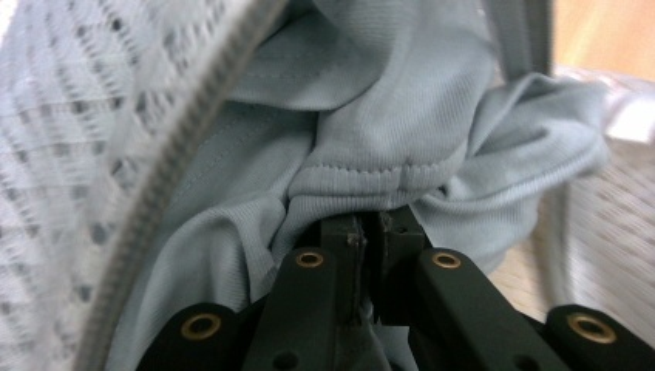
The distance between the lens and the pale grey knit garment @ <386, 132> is 8.4 cm.
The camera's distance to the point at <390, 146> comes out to 8.4 cm.
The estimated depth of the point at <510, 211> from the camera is 9.9 cm.
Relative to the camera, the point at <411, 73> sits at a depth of 8.7 cm.
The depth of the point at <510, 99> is 9.9 cm.
